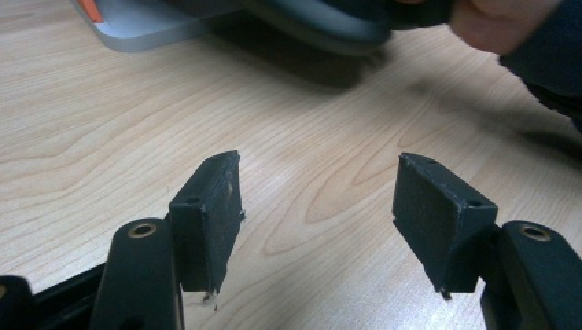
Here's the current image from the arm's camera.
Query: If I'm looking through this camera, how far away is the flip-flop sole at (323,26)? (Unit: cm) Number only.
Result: 18.1
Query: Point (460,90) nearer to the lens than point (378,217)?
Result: No.
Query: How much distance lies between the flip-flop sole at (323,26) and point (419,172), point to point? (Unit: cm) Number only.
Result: 12.8
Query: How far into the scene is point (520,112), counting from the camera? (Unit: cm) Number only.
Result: 24.7
